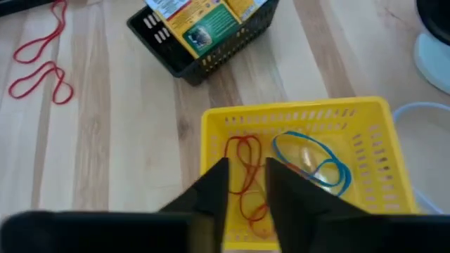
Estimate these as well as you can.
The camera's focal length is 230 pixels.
Question: if the gripper stays where it is, does the small yellow plastic bin @ [211, 123] have to go left to line up with it?
Answer: No.

Question: what move in the camera's directions, left/right, up/down and forward/back, gets the small yellow plastic bin @ [211, 123] to where the black bin @ [203, 60] is? (Unit: cm)
Answer: 1cm left; 7cm up; 3cm forward.

